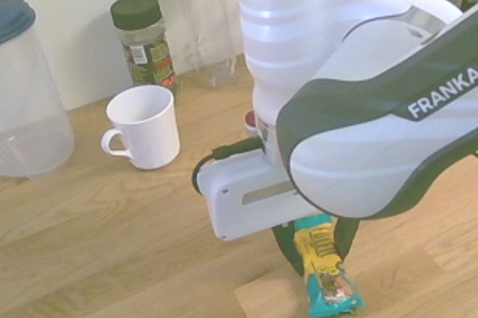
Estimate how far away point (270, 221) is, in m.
0.554
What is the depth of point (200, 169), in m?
0.509
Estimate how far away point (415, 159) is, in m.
0.332
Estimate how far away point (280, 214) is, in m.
0.553
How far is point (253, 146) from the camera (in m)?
0.512
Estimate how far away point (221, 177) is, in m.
0.509
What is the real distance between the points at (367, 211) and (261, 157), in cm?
18.0
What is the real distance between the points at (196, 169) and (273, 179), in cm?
6.6
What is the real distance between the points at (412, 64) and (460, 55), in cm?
2.8
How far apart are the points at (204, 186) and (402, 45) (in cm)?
23.0
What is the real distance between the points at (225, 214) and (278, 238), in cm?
7.5
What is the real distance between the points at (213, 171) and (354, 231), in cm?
17.8
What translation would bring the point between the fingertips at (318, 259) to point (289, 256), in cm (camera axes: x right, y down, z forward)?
-2.9, -1.2, -3.9
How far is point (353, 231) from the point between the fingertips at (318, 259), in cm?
5.5
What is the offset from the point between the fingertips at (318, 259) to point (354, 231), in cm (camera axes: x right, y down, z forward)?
3.6, -3.4, -2.4
